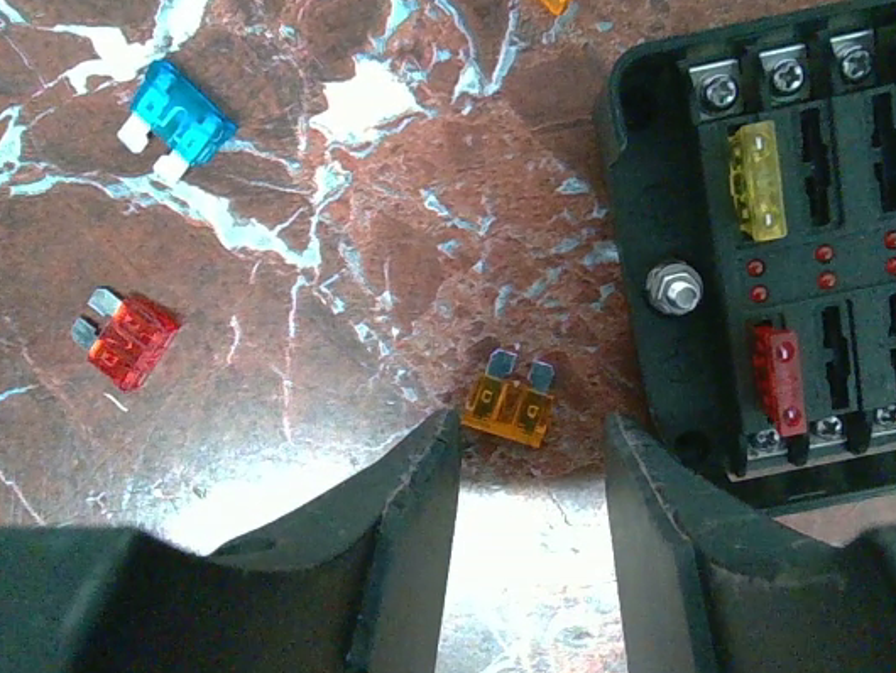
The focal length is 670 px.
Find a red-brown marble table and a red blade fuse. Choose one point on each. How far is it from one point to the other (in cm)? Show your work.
Red-brown marble table: pixel (415, 222), depth ≈ 14.1 cm
Red blade fuse: pixel (124, 340), depth ≈ 14.4 cm
Offset in the image plane ≈ 6.9 cm
Depth offset = 14.4 - 14.1 = 0.3 cm
Distance = √(offset in the image plane² + depth offset²) = √(6.9² + 0.3²) = 6.9 cm
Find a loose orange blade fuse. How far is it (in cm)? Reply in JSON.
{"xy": [508, 404], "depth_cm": 14.8}
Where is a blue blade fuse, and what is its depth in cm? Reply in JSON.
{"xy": [178, 117], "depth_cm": 13.3}
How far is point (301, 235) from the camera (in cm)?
14.1
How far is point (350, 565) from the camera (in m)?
0.07
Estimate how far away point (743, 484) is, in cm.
13.3
